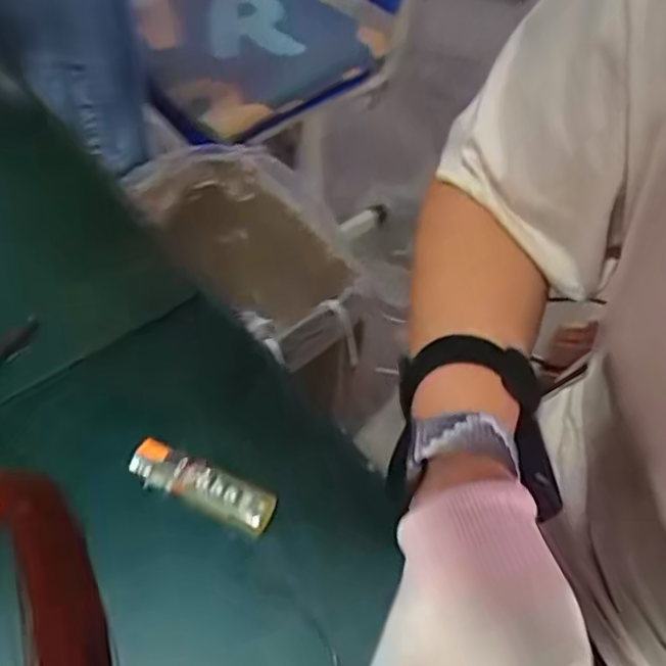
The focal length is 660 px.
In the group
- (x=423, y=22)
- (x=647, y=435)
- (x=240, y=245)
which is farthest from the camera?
(x=423, y=22)

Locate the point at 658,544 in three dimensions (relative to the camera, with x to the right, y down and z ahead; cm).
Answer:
(17.5, 11.4, 35.5)

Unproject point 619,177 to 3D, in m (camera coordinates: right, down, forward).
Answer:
(0.137, -0.074, 0.315)

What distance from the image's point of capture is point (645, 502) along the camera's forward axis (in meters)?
0.350

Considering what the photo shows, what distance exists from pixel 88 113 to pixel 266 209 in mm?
299

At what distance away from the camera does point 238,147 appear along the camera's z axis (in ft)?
3.466

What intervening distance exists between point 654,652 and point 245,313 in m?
0.860

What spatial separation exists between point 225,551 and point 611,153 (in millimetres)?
286

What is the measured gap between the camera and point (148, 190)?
938 mm

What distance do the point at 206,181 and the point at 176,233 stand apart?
96 mm

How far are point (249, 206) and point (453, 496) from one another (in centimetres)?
85.0

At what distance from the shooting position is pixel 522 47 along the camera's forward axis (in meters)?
0.363

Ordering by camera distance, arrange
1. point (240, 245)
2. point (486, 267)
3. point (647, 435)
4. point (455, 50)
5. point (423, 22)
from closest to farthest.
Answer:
point (647, 435)
point (486, 267)
point (240, 245)
point (423, 22)
point (455, 50)

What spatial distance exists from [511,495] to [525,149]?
194 mm

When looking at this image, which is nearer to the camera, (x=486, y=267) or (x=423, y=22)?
(x=486, y=267)

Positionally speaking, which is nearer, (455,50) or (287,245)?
(287,245)

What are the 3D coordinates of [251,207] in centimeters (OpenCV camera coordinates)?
(-13.0, -20.0, 105.4)

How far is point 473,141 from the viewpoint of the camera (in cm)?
39.2

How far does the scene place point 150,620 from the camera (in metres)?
0.353

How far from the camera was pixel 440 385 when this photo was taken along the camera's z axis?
0.335 meters

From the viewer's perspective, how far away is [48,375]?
0.419m

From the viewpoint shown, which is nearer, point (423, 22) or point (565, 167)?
point (565, 167)

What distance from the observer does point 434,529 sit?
0.264 meters
